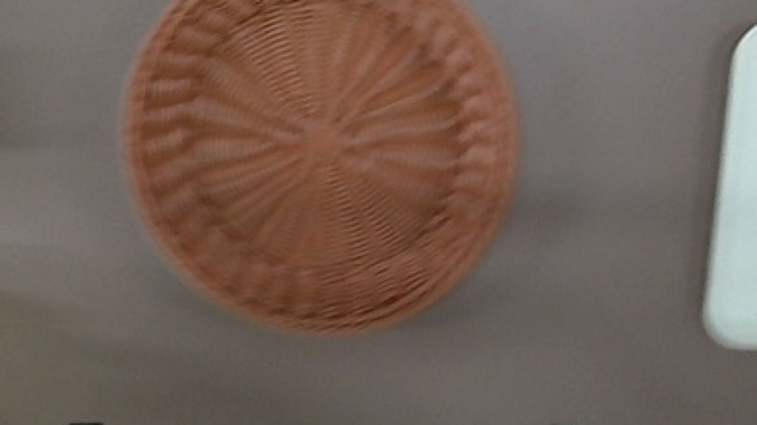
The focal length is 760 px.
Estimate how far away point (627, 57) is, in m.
0.586
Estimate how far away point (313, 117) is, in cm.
59.3
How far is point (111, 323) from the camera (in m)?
0.652
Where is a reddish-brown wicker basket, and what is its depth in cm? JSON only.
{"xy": [321, 127], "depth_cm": 59.4}
